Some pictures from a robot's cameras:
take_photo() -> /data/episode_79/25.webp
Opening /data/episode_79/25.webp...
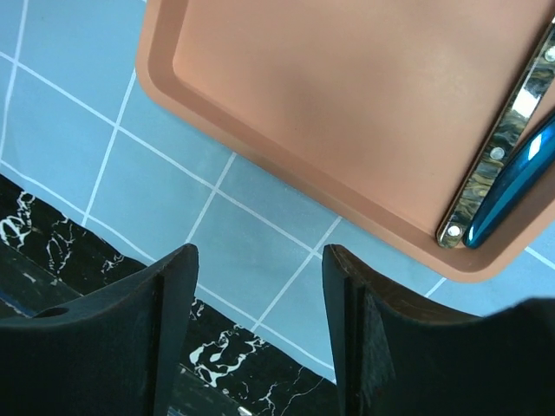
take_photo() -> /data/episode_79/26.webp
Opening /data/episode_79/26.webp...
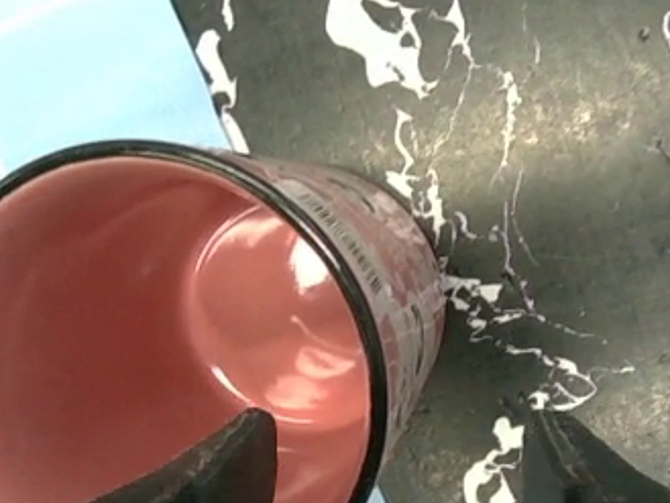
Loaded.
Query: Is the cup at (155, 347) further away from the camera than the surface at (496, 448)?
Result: yes
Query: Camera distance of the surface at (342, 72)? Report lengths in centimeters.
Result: About 24.9 centimetres.
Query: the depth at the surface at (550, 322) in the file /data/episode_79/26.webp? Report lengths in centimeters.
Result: 23.9 centimetres.
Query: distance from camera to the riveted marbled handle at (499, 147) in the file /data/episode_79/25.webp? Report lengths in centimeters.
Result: It's about 16.7 centimetres away.
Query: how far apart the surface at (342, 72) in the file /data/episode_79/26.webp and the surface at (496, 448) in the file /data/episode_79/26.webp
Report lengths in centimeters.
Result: roughly 15.9 centimetres
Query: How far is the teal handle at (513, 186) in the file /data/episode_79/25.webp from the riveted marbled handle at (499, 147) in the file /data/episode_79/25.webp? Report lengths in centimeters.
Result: Estimated: 2.4 centimetres.
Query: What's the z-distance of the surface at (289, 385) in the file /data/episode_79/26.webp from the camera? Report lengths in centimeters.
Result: Roughly 25.1 centimetres from the viewpoint.
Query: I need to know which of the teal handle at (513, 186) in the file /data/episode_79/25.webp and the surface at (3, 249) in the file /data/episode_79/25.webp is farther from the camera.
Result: The surface at (3, 249) in the file /data/episode_79/25.webp is the farther one.
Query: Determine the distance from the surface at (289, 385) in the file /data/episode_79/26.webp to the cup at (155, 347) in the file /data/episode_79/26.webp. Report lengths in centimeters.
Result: 4.4 centimetres or so.
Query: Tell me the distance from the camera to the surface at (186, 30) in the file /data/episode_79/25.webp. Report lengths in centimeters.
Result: The surface at (186, 30) in the file /data/episode_79/25.webp sits about 19.5 centimetres away.
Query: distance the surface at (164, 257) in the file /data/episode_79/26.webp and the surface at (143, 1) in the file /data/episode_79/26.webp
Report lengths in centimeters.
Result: About 8.4 centimetres, straight-line.
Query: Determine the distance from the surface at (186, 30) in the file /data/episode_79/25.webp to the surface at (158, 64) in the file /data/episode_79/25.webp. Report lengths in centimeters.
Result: Somewhere around 2.6 centimetres.
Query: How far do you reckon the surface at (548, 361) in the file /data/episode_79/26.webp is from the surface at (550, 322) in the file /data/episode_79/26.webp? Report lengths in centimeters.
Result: About 1.2 centimetres.
